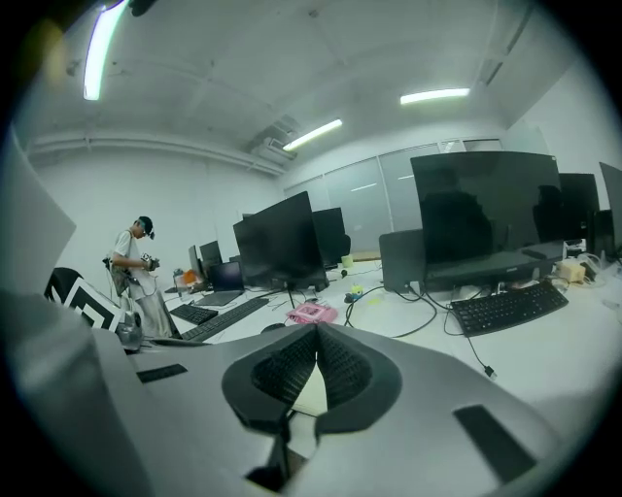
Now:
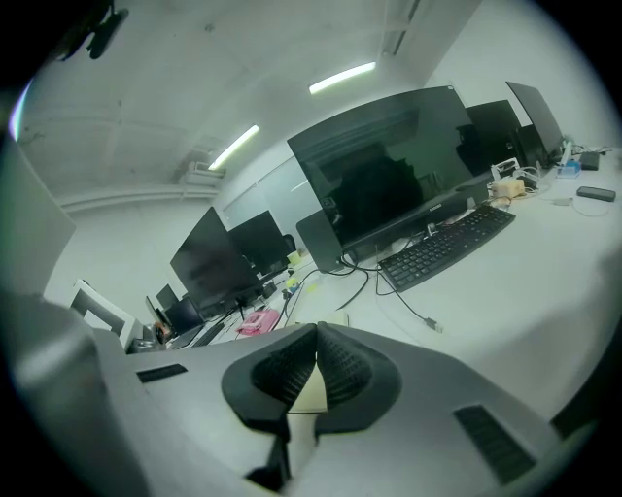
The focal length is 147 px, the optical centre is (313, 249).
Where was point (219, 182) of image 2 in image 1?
[288, 162]
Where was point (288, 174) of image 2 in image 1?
[356, 175]
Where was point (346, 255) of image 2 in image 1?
[416, 282]
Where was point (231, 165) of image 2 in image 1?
[304, 151]
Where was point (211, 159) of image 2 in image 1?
[288, 140]
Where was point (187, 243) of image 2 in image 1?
[262, 214]
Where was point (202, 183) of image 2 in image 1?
[272, 160]
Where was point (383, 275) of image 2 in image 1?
[453, 315]
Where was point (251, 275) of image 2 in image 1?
[321, 268]
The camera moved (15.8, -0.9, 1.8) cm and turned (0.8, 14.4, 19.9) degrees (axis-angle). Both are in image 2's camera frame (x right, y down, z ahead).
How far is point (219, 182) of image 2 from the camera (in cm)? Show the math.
In image 1: (288, 162)
Lens distortion: too large to triangulate
Depth ≈ 337.4 cm
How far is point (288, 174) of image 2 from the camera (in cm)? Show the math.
In image 1: (356, 175)
Lens distortion: too large to triangulate
Depth ≈ 303.4 cm
